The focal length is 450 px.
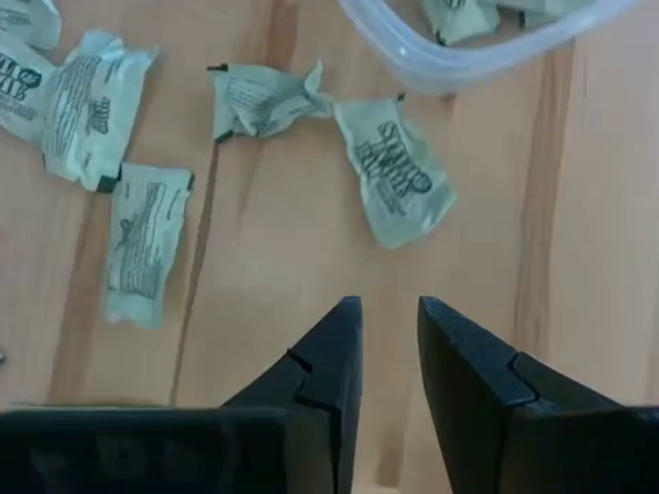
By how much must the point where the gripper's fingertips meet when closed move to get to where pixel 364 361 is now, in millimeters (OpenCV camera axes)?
(-4, 24, 55)

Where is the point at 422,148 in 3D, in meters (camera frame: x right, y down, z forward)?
(0.034, -0.036, 0.162)

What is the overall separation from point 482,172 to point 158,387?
0.143 meters

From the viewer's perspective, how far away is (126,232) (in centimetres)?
16.4

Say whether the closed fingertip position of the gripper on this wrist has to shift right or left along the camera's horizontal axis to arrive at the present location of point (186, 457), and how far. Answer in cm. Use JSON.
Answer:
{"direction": "left", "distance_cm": 2.8}

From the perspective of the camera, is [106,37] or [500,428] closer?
[500,428]

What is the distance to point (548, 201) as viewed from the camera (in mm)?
165

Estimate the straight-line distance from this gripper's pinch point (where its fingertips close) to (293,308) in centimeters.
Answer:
6.4

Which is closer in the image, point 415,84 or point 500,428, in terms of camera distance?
point 500,428

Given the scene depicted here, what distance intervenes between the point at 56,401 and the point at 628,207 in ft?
0.733

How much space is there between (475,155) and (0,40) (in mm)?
175

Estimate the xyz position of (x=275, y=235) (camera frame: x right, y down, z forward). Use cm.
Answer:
(-2.0, -0.4, 16.7)

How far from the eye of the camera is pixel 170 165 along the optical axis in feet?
0.555

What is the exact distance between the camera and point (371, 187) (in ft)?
0.531

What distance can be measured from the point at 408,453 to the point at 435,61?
0.436 ft

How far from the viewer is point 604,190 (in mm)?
165

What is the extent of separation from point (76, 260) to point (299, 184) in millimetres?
86

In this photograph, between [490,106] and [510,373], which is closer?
[510,373]

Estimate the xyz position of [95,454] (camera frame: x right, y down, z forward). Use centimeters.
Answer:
(-1.8, 1.6, 3.6)

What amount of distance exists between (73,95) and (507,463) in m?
0.174

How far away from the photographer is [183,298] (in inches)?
6.55

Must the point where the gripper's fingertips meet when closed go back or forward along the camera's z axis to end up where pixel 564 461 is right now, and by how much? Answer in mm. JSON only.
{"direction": "back", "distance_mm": 61}

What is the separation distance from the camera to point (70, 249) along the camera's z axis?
0.168m

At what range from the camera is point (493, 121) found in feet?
0.548

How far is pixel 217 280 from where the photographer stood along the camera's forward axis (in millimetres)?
166
